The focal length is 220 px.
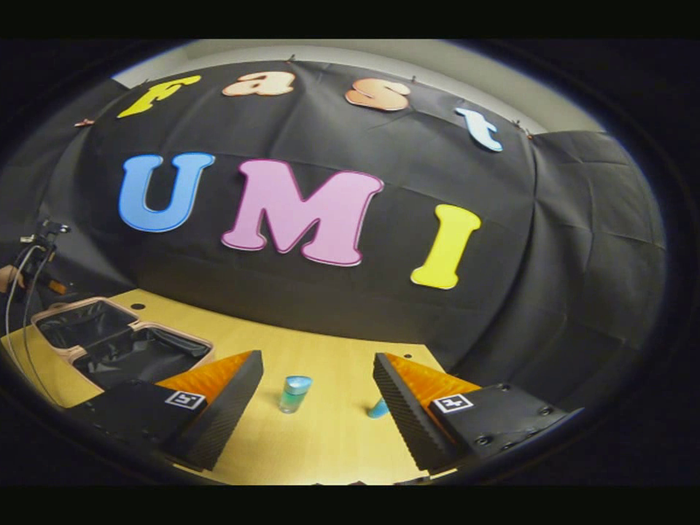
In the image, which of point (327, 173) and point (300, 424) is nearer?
point (300, 424)

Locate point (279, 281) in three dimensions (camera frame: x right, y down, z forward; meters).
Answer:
(-0.188, 0.056, 0.574)

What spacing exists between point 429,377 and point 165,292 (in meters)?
0.80

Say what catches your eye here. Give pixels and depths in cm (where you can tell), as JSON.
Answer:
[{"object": "blue cap", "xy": [299, 382], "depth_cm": 28.7}, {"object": "suitcase", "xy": [120, 346]}]

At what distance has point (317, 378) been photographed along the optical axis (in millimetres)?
461

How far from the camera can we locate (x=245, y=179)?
465 mm

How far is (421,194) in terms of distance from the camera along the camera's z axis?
53.9cm

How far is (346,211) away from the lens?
1.726 feet

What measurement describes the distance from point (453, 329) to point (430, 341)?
0.10 meters

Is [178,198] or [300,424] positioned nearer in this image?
[300,424]

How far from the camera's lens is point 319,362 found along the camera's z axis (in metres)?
0.53

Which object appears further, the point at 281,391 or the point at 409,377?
the point at 281,391

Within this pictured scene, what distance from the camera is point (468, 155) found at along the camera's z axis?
517mm

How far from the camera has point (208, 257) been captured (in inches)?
20.54

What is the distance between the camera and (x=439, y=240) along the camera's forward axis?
0.59 metres

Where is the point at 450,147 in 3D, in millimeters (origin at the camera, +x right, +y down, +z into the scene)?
(318, -394, 505)

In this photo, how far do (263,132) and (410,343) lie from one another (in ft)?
2.87

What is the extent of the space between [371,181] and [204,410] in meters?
0.56
